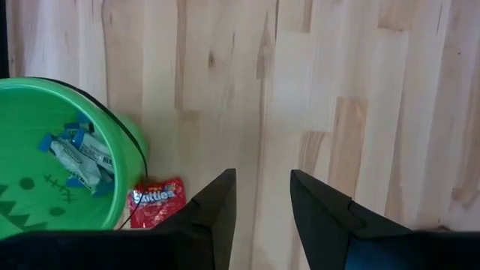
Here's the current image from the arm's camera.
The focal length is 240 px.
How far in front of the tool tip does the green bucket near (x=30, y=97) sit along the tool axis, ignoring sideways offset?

4.9 inches

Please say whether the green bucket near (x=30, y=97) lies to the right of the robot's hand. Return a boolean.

False

